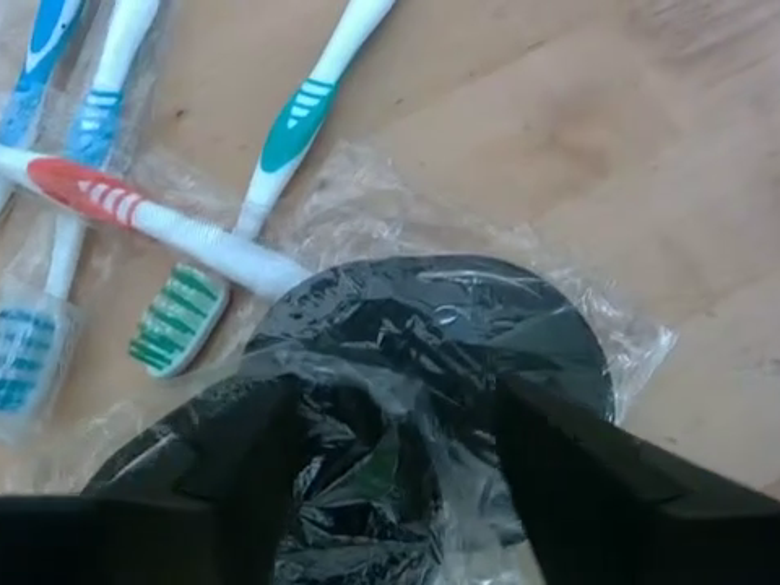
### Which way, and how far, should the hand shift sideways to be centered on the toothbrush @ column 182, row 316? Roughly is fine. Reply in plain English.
I'd say 55 mm to the left.

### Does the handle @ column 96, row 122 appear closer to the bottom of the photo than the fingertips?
No.

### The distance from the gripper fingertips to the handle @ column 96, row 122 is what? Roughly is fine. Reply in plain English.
Approximately 120 mm.

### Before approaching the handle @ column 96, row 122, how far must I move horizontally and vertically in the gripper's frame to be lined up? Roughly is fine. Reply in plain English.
Move 84 mm to the left and 51 mm up.

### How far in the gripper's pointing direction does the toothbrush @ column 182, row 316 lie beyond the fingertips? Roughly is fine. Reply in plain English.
Estimated 37 mm.

